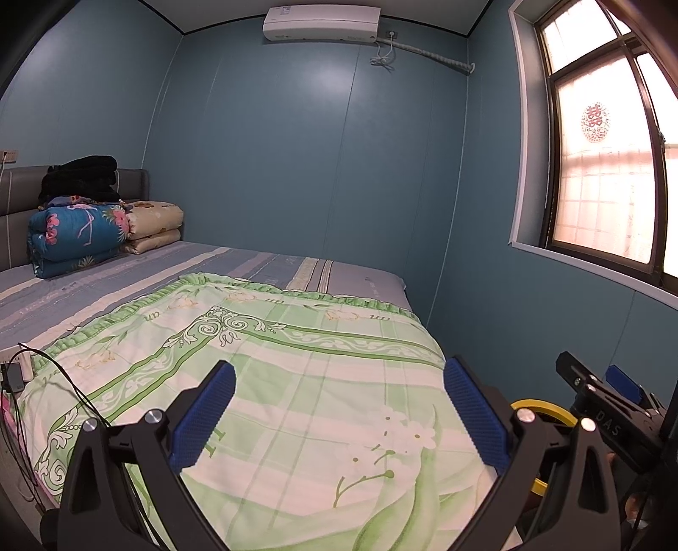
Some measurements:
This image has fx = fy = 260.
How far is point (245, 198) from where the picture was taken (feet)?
Roughly 5.8 ft.

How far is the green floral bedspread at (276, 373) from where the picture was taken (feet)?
Roughly 1.7 ft.

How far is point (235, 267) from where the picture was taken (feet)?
Roughly 4.5 ft.

